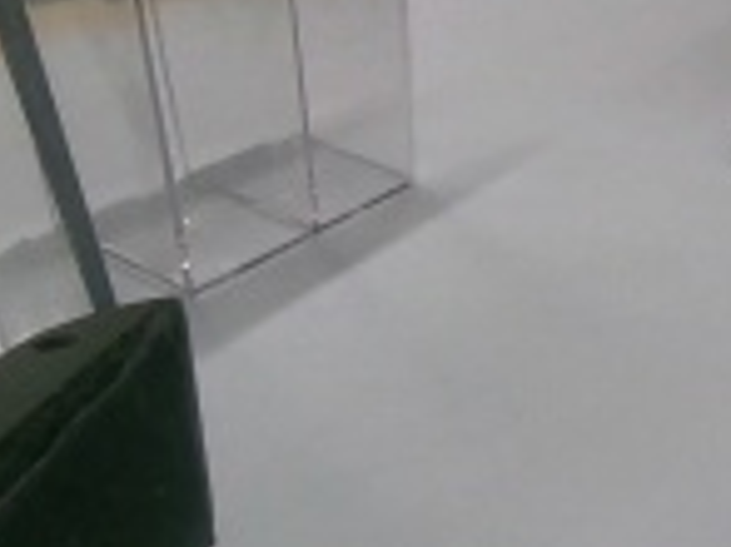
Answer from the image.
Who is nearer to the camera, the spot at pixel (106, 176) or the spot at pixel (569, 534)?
Going with the spot at pixel (569, 534).

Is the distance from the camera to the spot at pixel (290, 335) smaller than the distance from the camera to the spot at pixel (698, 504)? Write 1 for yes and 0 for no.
0

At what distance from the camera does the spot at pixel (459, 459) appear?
Estimated at 22.7 cm.

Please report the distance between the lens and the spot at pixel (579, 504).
It's about 21.2 cm away.

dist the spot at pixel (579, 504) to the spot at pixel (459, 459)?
Approximately 2.8 cm.

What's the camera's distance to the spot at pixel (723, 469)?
Approximately 21.6 cm.

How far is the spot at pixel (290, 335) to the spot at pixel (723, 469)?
Somewhere around 10.8 cm.

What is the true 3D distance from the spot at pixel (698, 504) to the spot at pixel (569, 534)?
~2.7 cm

